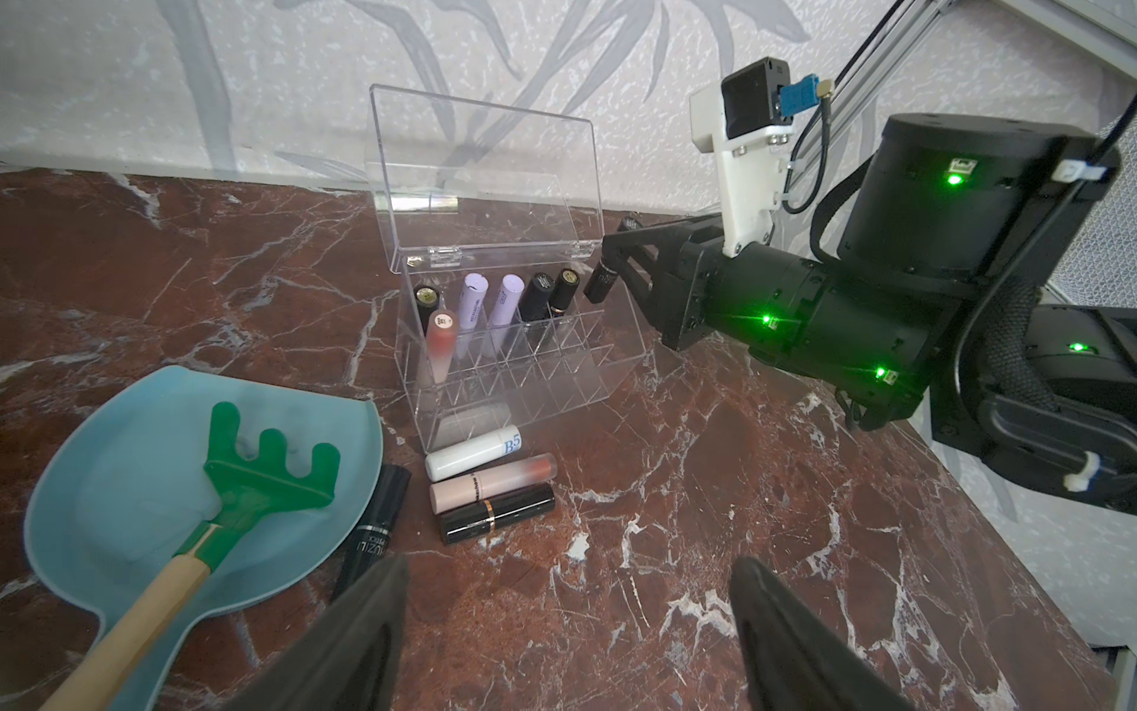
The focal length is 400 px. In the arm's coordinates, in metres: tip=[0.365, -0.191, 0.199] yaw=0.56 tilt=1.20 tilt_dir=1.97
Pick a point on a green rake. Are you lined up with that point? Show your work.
Green rake: at (265, 473)
Spot straight below the gripper: (444, 656)
Gap right in the image: about -0.119 m
Gap up in the image: about 0.077 m
Image right, in the arm's axes = (cos(yaw), sin(yaw)) = (cos(0.56), sin(0.56)) = (0.847, 0.531)
Image up, in the arm's axes = (-sin(yaw), cos(yaw)) = (-0.531, 0.847)
Move = gap right * image right + gap up * image up = -0.119 * (0.847, 0.531) + 0.077 * (-0.531, 0.847) = (-0.142, 0.002) m
Target = tip + move = (0.365, -0.191) + (-0.142, 0.002) = (0.223, -0.189) m
Length of the move = sqrt((-0.142)^2 + 0.002^2) = 0.142 m
Lined up (within 0.02 m)? 0.142 >= 0.02, so no
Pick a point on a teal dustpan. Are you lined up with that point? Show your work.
Teal dustpan: at (122, 468)
Spot straight below the gripper: (444, 656)
Gap right in the image: about -0.188 m
Gap up in the image: about 0.074 m
Image right, in the arm's axes = (cos(yaw), sin(yaw)) = (cos(0.56), sin(0.56)) = (0.847, 0.531)
Image up, in the arm's axes = (-sin(yaw), cos(yaw)) = (-0.531, 0.847)
Move = gap right * image right + gap up * image up = -0.188 * (0.847, 0.531) + 0.074 * (-0.531, 0.847) = (-0.199, -0.037) m
Target = tip + move = (0.365, -0.191) + (-0.199, -0.037) = (0.166, -0.228) m
Length of the move = sqrt((-0.199)^2 + (-0.037)^2) = 0.202 m
Lined up (within 0.02 m)? 0.202 >= 0.02, so no
